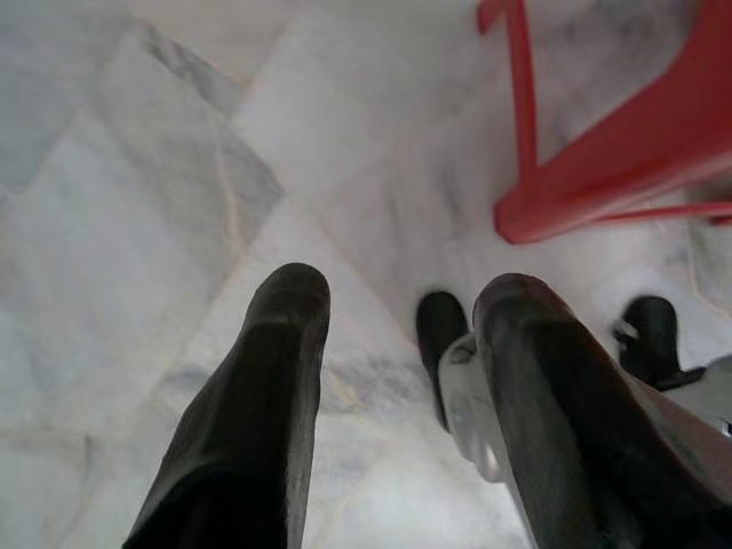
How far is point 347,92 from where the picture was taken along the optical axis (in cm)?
64.2

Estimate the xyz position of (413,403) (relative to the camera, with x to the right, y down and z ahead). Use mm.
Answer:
(60, 178, 649)

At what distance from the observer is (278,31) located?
0.64 m

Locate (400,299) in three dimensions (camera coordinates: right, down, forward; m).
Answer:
(0.042, 0.034, 0.648)

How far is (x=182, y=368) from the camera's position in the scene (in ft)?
2.19

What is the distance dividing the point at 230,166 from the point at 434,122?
0.29 m

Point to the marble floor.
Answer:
(136, 230)

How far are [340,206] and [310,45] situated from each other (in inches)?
8.87

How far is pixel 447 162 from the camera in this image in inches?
25.15

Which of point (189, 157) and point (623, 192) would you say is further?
point (189, 157)

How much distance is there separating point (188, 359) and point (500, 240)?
46.8 cm

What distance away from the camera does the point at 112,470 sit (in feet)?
2.23

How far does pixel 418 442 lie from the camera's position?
0.65 metres

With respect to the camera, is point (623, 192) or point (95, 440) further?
point (95, 440)

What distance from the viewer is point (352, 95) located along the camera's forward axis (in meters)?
0.64

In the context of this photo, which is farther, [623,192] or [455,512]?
[455,512]

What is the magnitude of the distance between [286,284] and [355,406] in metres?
0.59

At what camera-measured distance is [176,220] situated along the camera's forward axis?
662 millimetres
